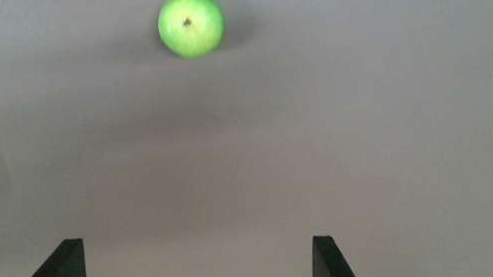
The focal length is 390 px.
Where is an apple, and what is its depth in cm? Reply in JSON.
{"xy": [189, 21], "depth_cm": 43.5}
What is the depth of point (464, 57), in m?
0.50
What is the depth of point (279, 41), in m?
0.50
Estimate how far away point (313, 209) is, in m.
0.58
